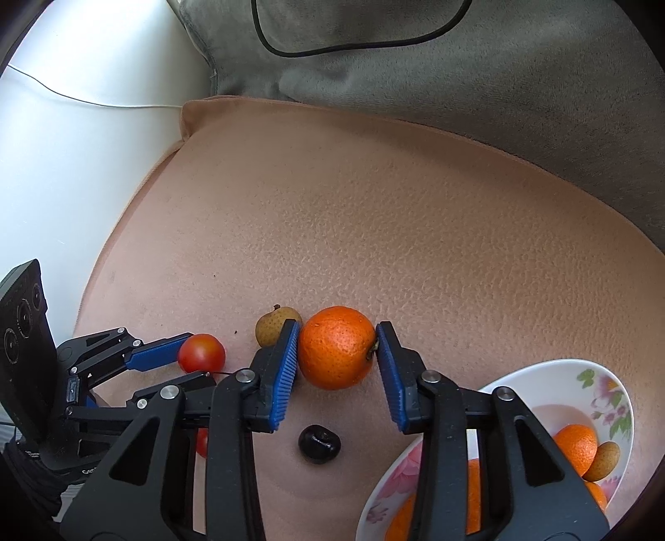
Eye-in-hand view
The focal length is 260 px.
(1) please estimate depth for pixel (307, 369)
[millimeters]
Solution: 110 mm
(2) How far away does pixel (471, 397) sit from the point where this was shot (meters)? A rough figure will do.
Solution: 0.07 m
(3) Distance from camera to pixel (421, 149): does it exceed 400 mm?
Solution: nope
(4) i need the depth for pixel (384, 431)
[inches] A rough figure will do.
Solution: 5 in
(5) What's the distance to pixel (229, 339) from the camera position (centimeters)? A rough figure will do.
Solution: 16 cm
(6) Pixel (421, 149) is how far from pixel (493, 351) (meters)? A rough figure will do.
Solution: 0.15 m
